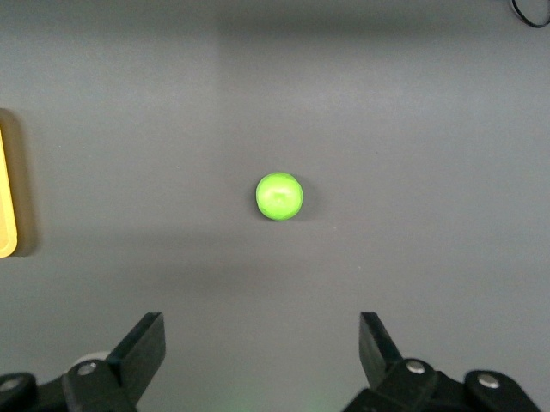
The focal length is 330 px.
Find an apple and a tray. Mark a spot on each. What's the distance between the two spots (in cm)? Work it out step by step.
Apple: at (280, 196), depth ≈ 51.3 cm
Tray: at (8, 215), depth ≈ 57.5 cm
Gap in the image plane ≈ 47.6 cm
Depth gap = 57.5 − 51.3 = 6.2 cm
Straight-line distance = √(gap in the image plane² + depth gap²) = √(47.6² + 6.2²) = 48.0 cm
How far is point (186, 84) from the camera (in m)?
0.547
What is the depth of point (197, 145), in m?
0.567
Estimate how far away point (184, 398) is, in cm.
66.9
